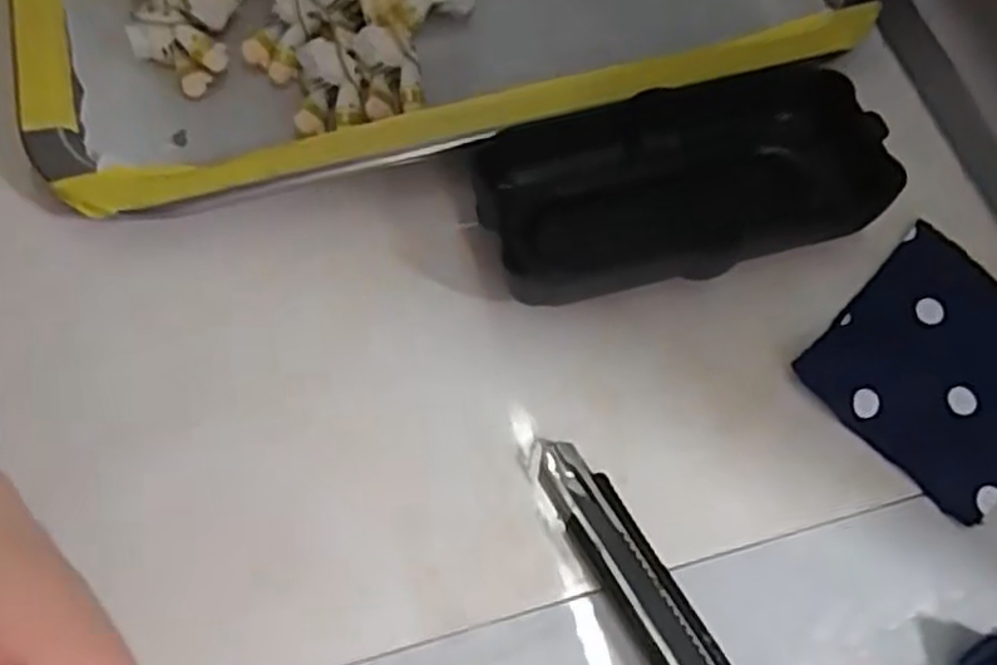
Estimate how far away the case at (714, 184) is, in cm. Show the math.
Endpoints: (485, 231), (887, 130)
Physical span ~ 11.8 cm
Apparent span = sqrt((887 - 485)**2 + (231 - 130)**2) = 414 px
Focal length ~ 860 px
Depth = focal length * physical span / apparent span = 860 * 11.8 / 414 = 24.5 cm
